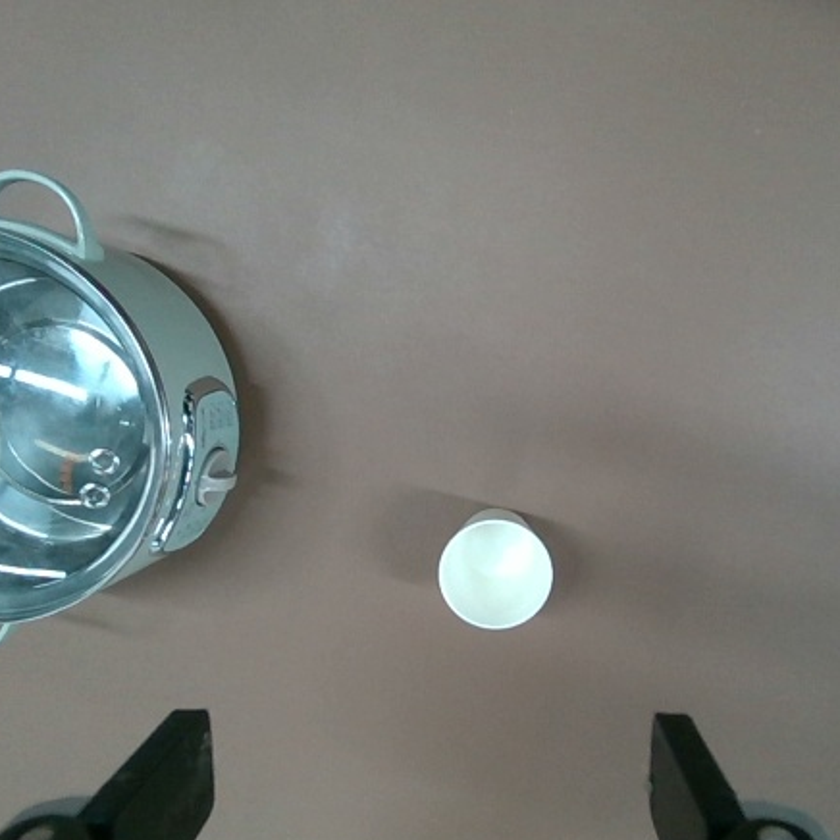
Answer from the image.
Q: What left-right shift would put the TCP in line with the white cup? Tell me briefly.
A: Just about 2 centimetres to the right.
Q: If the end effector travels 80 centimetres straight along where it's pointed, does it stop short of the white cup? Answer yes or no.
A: No.
